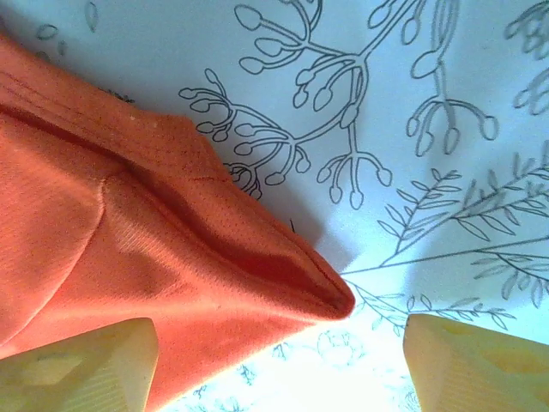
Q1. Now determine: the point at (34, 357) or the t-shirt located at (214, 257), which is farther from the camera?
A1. the t-shirt located at (214, 257)

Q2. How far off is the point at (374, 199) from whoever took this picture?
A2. 85 mm

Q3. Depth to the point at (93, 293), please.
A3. 110 mm

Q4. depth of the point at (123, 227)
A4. 93 mm

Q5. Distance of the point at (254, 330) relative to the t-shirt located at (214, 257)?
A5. 32 mm

